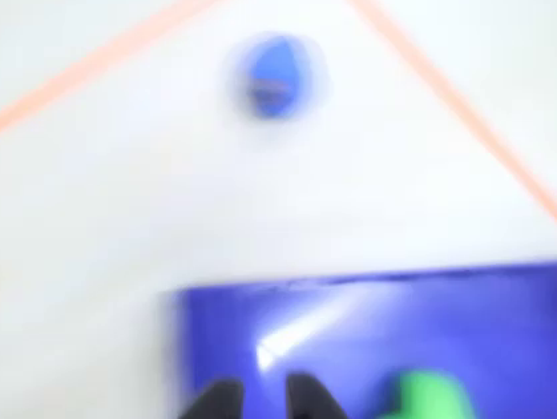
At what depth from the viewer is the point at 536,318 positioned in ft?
1.01

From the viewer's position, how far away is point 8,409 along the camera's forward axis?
0.23 m

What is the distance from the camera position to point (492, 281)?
1.042 feet

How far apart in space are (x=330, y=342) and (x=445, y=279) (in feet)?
0.29

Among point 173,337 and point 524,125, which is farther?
point 524,125

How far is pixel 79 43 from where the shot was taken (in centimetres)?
38.4

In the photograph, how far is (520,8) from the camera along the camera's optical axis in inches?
17.35

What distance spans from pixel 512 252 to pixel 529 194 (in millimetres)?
50

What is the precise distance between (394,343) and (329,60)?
9.41 inches

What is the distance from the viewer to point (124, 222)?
30.9 cm

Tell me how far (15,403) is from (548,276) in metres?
0.34

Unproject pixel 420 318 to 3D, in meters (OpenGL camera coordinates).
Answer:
(0.086, -0.067, -0.297)

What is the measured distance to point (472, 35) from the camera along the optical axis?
0.42m

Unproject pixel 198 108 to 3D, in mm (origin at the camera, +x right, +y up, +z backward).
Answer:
(-64, 80, -369)

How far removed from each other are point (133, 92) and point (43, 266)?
16.2cm

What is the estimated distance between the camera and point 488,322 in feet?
0.99

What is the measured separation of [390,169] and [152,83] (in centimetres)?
19.9

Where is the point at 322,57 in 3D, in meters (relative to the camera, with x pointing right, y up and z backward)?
(0.035, 0.126, -0.410)

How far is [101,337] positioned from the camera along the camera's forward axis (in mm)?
265
